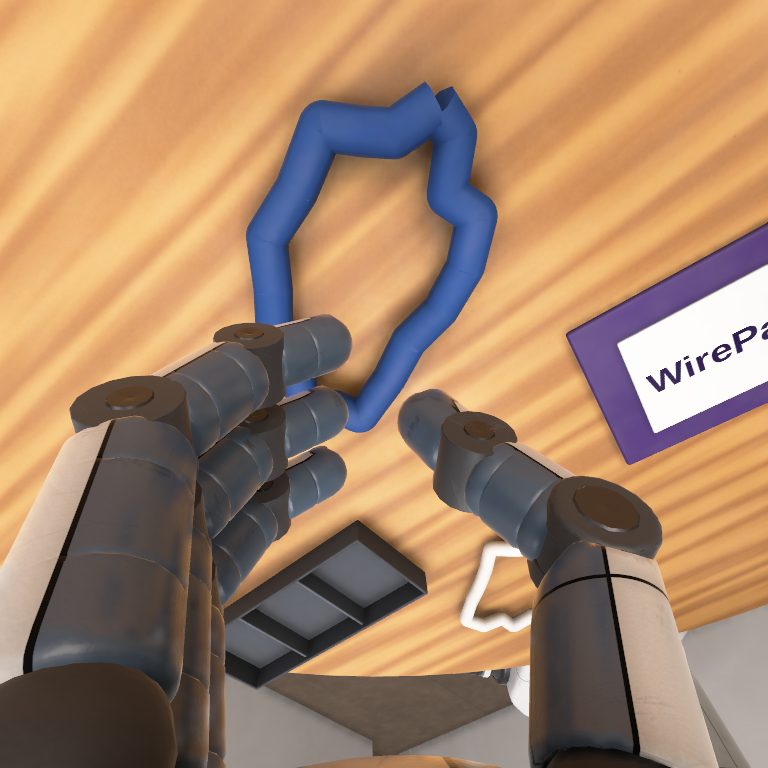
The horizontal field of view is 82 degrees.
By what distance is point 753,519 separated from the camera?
372 mm

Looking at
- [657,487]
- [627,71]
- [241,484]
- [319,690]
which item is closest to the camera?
[241,484]

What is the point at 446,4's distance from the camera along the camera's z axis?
0.201 m

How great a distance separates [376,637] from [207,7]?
49.4 cm

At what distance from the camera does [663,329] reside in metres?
0.276

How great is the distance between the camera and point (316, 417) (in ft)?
0.400

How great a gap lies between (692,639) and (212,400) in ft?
7.215

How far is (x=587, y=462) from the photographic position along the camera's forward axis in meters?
0.336

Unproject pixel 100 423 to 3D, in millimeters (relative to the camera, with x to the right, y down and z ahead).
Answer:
(-44, 6, 68)

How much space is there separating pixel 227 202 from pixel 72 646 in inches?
9.52

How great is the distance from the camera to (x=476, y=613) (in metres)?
0.424

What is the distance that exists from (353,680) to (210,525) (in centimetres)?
207.5

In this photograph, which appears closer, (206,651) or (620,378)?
(206,651)

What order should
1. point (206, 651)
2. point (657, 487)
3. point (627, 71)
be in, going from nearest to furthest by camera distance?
1. point (206, 651)
2. point (627, 71)
3. point (657, 487)

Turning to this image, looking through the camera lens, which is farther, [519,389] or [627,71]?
[519,389]

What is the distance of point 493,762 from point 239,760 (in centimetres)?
103.8

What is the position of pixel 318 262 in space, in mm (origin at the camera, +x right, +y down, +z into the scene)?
(-38, -71, 256)

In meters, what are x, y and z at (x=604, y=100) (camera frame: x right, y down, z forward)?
(0.112, -0.144, 0.221)

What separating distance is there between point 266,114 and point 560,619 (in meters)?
0.245

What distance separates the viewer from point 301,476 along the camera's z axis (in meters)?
0.131

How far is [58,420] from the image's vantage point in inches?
11.93

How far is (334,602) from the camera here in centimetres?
38.3

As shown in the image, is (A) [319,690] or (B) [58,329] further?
(A) [319,690]
